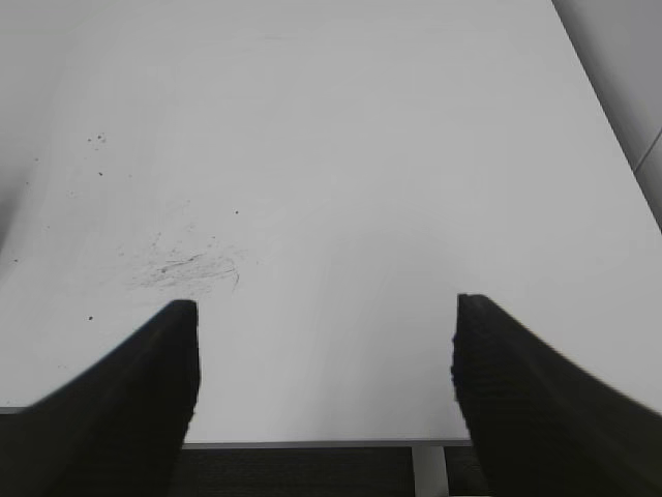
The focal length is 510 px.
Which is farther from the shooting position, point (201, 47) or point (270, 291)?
point (201, 47)

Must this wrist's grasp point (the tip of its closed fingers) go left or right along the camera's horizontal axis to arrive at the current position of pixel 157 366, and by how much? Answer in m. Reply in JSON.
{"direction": "left", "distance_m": 0.031}

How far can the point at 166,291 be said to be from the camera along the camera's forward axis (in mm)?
398

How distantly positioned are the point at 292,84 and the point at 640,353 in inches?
15.73

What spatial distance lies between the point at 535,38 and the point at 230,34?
1.145 feet

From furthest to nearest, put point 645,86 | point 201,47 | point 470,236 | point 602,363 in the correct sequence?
point 201,47 → point 645,86 → point 470,236 → point 602,363

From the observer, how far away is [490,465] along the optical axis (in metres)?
0.100

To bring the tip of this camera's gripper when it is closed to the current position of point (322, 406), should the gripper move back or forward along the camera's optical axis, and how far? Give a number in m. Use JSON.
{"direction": "forward", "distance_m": 0.223}

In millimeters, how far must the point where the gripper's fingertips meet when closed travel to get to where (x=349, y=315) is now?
265

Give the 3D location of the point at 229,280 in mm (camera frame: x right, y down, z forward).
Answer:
(-83, 40, 403)

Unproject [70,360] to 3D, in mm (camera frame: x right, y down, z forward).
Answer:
(-188, 94, 367)

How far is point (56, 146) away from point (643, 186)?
0.571 metres

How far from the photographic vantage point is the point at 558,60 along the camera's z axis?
553 mm

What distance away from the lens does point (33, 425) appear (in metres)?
0.071

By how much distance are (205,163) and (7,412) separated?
0.250 m

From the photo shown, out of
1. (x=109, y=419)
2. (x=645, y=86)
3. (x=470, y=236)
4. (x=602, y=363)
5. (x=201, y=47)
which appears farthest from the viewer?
(x=201, y=47)

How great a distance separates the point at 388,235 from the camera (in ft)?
1.393

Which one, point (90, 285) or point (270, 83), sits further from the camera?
point (270, 83)

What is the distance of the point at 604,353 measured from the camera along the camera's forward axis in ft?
1.184

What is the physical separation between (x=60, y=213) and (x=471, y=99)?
15.89 inches

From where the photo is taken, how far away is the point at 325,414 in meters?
0.341

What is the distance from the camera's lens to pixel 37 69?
1.854ft

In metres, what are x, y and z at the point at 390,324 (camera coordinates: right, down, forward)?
(0.042, 0.071, 0.377)

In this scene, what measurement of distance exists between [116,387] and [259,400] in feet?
0.926

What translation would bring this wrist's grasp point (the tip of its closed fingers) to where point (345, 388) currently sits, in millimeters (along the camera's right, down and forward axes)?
(10, 84, 230)

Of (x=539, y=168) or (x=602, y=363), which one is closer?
(x=602, y=363)

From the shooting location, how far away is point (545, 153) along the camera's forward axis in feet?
1.556
